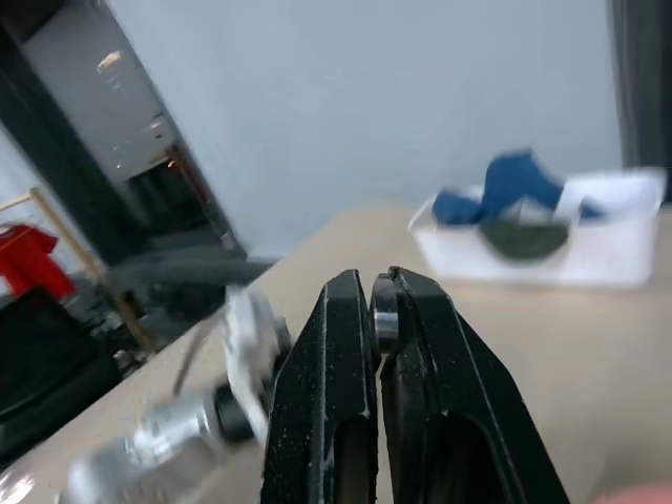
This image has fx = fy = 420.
**Depth to the spot at pixel (x=198, y=415), please. In cm, please. Tell me briefly.**
31 cm or so.

**What distance separates the spot at pixel (x=593, y=217) from the spot at pixel (x=328, y=316)? In cm, please. Tell me briefly.**
I get 45 cm.

**From this vantage point, how far off is the spot at pixel (x=515, y=196)? In cm, please. Tell me briefly.**
That's 46 cm.

**depth of the spot at pixel (x=593, y=217) relative to the spot at pixel (x=328, y=316), how much more
In cm, please. Tell me briefly.**
35 cm behind.

**Order the spot at pixel (x=302, y=337) and the spot at pixel (x=434, y=226) by distance to the camera: which is closest? Tell me briefly.**
The spot at pixel (x=302, y=337) is closest.

**Is the gap between the camera and the spot at pixel (x=351, y=307) smaller than 10 cm? Answer yes or no.**
yes

